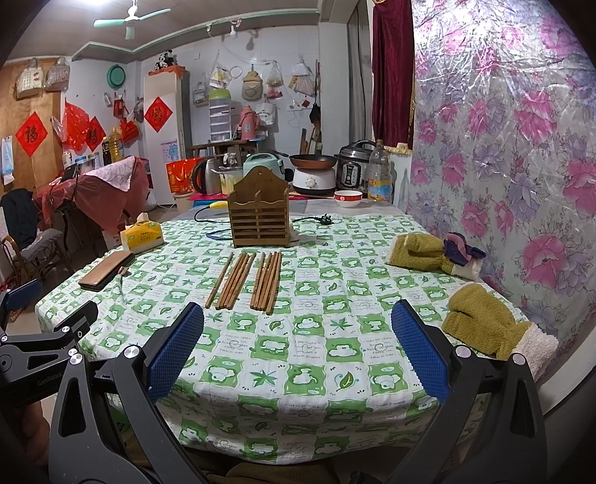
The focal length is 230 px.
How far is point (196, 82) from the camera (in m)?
2.174
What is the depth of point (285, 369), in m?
0.231
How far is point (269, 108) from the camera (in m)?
2.304
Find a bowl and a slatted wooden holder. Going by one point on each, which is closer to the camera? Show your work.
Bowl: at (346, 198), depth ≈ 91.9 cm
Slatted wooden holder: at (257, 202), depth ≈ 53.3 cm
Comparison: 53.3 < 91.9
Answer: slatted wooden holder
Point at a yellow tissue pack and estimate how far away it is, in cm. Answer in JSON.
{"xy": [143, 236], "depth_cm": 53.6}
